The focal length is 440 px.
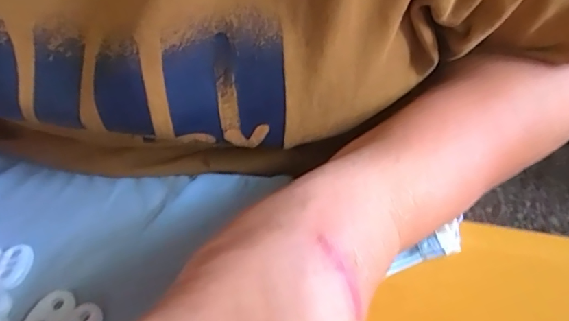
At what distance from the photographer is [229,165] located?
242 millimetres

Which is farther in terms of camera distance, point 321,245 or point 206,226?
point 206,226

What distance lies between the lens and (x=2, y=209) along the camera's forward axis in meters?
0.240

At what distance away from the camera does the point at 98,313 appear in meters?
0.192

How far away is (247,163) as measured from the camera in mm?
242

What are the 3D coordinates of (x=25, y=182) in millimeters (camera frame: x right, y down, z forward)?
(-148, 12, 254)

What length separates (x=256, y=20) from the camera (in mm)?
164

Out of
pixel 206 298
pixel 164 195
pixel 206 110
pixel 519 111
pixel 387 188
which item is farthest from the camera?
pixel 164 195

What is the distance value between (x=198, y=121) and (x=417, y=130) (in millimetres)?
90

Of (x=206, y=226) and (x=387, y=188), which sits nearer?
(x=387, y=188)

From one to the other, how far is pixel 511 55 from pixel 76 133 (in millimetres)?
232

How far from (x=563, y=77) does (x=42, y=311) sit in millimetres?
270

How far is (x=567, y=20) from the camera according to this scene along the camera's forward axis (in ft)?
0.660

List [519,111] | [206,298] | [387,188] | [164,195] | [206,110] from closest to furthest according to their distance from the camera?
[206,298] < [387,188] < [206,110] < [519,111] < [164,195]

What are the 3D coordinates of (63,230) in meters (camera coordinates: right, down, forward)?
(-0.112, 0.035, 0.227)

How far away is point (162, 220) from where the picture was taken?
0.220m

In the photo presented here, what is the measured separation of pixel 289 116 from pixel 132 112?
0.065 m

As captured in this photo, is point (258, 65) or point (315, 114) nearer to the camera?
point (258, 65)

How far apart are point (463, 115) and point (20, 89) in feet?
0.610

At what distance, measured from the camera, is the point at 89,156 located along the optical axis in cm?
24.4

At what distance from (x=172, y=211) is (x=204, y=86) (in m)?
0.077

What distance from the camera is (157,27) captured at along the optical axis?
152 millimetres

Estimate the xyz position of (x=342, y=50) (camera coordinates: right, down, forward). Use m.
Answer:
(0.023, -0.044, 0.174)
